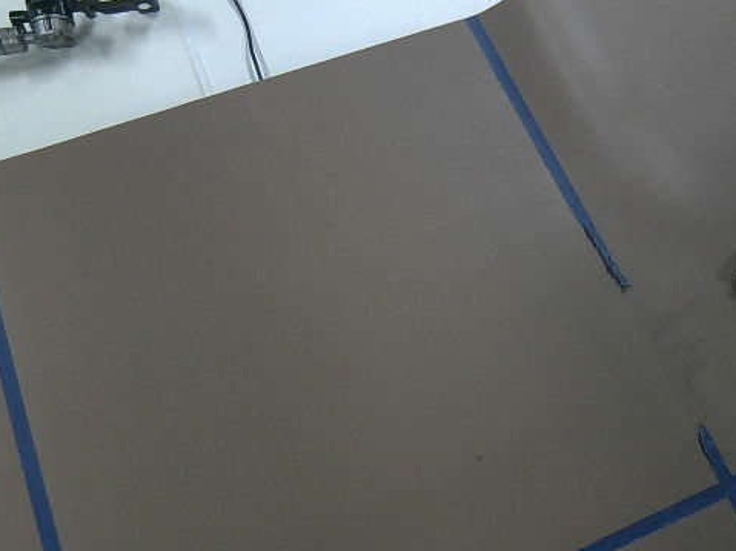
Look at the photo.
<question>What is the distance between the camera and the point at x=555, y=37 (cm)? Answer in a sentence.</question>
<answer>It's about 57.7 cm away.</answer>
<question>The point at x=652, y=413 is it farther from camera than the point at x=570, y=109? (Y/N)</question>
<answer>N</answer>
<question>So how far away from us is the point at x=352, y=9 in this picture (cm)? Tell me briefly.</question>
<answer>Maybe 70.6 cm.</answer>
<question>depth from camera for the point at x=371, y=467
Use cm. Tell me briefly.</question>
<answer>Roughly 44.7 cm from the viewpoint.</answer>
